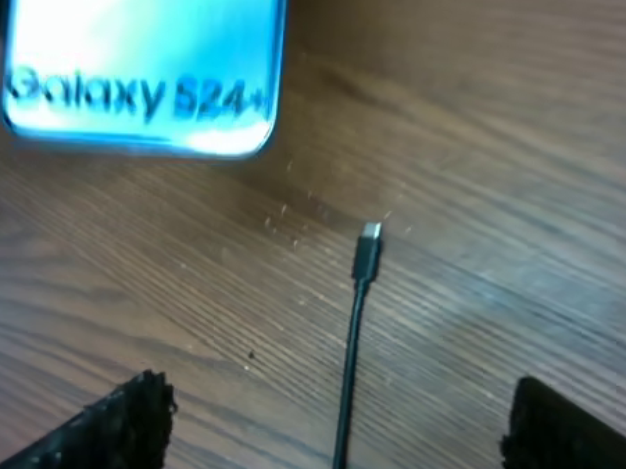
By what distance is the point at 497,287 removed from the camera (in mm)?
192

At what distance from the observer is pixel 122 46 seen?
0.394ft

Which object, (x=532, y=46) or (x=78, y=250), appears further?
(x=78, y=250)

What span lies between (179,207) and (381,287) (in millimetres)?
121

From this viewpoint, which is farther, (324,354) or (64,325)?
(64,325)

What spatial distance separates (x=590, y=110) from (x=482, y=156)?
5.2cm

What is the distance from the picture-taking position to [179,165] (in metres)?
0.260

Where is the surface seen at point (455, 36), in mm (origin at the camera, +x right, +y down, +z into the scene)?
(74, -102, 226)

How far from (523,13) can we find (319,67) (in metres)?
0.108

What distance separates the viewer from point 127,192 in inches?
10.53

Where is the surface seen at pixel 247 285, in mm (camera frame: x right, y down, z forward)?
(-32, 25, 229)

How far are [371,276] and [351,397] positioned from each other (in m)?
0.055

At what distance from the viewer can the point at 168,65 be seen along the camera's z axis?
0.391 ft

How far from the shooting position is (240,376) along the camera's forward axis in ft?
0.720

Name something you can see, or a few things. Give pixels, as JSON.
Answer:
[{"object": "charger cable", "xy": [350, 361]}]

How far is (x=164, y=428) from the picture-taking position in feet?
0.310

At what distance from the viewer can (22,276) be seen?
0.911 ft

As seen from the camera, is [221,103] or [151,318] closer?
[221,103]
